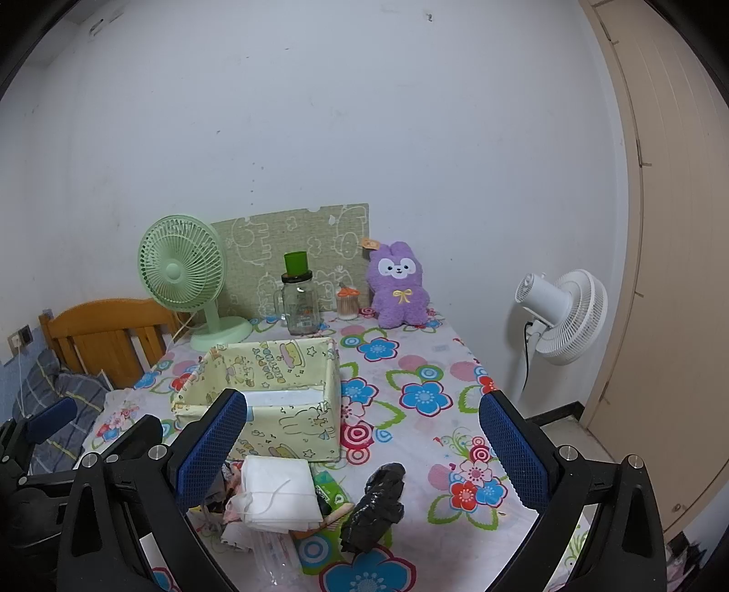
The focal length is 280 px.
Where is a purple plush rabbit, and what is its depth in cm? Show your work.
Pixel: (401, 285)
Edges: (369, 290), (422, 282)
Apparent span = √((422 − 369)² + (290 − 282)²) = 54 px
Real span ≈ 12.7 cm
Distance = focal length × real span ÷ apparent span = 280 × 12.7 ÷ 54 = 65.9 cm
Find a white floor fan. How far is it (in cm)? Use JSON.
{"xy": [565, 314], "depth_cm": 61.7}
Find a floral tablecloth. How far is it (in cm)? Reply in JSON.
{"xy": [424, 396], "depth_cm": 40.9}
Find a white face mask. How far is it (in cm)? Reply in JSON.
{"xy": [276, 492], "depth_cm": 20.8}
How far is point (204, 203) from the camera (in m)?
0.632
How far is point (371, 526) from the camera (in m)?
0.197
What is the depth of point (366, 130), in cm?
60.6
